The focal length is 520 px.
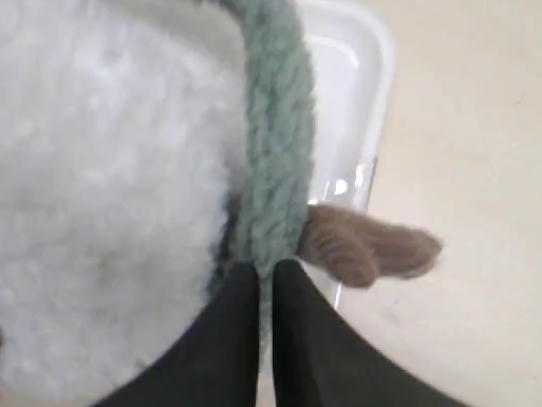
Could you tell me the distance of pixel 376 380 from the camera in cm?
7.0

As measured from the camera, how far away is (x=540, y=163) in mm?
298

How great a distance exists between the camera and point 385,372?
0.073 m

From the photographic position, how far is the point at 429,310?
0.291 meters

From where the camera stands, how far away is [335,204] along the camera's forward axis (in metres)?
0.286

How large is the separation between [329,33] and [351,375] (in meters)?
0.247

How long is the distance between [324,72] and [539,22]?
0.409 ft

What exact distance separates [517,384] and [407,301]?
73mm

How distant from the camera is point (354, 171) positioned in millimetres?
287

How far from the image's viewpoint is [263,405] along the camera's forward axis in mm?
283

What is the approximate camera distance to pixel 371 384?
69 mm

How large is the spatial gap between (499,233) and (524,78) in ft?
0.287

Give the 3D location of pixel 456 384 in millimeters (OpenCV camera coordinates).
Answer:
(99, 96, 292)

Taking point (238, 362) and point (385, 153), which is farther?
point (385, 153)

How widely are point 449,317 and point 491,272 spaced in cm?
3.4

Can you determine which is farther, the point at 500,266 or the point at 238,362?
the point at 500,266

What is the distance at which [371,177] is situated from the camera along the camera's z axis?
28.9 cm

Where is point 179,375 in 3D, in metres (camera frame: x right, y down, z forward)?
(-0.012, 0.023, 0.071)

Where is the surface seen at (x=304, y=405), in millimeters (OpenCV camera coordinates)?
(4, 25, 67)
